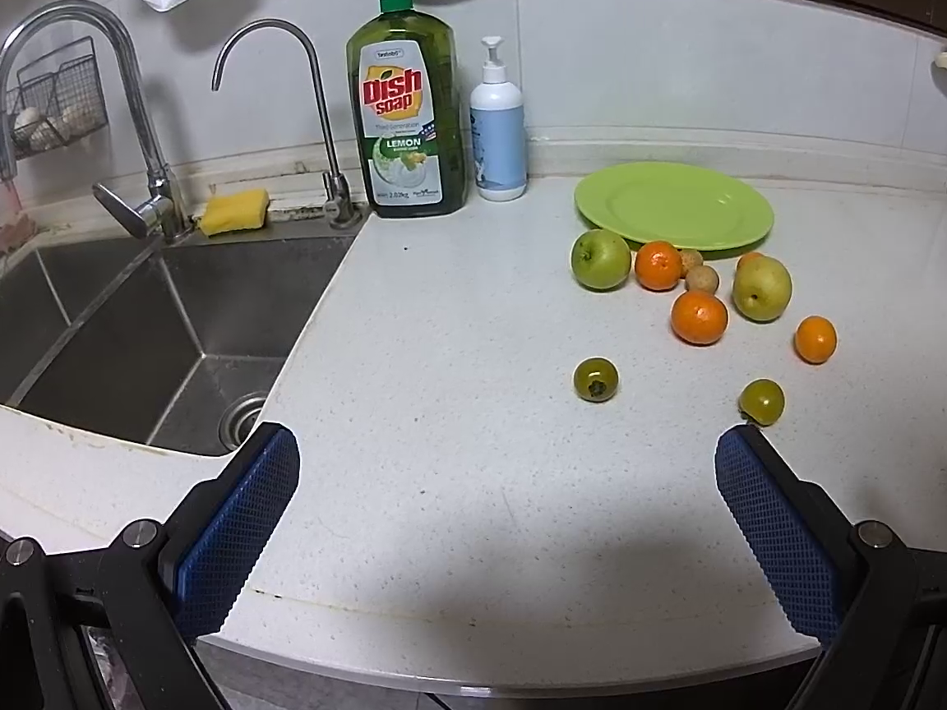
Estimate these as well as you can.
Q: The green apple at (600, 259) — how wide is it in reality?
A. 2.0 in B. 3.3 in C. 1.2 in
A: A
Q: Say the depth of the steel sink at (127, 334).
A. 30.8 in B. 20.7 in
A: B
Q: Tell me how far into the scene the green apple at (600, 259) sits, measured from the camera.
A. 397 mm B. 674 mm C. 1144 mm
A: A
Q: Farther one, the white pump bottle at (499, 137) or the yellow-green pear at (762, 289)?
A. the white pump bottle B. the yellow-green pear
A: A
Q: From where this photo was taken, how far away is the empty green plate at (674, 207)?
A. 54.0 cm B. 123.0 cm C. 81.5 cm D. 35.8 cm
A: A
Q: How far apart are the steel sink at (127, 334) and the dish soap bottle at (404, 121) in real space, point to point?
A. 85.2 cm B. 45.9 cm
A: B
